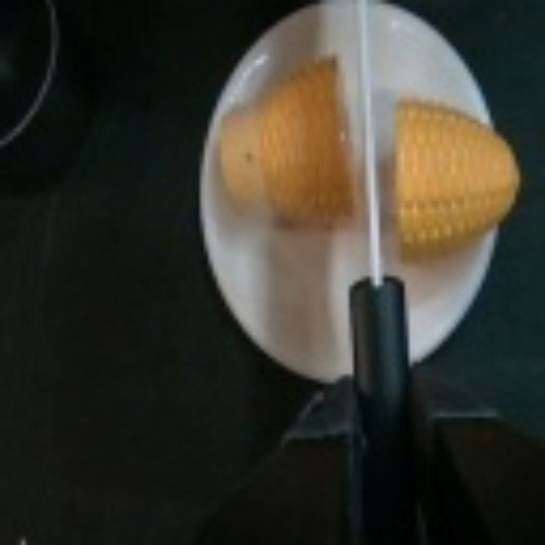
Say which is more distant from the camera: the spot at (23,23) or the spot at (176,542).
The spot at (23,23) is deeper.

Given the corn at (427,172) and the spot at (202,470), return the one closer to the camera.
The corn at (427,172), I think.

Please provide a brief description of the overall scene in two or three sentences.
A white oval plate rests on a dark surface and holds two separate yellow-orange pieces resembling a cut ear of corn. A knife with a black handle extends over the plate, its thin blade seen edge-on between the two pieces. Part of a dark, rounded object is visible in the upper left corner.

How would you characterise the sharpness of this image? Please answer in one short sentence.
The image is blurry and lacks fine detail.

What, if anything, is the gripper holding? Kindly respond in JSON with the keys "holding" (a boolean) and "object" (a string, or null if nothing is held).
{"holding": true, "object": "knife with a black handle"}

What depth does the camera see the spot at (61,159) at?
Around 25.3 cm.

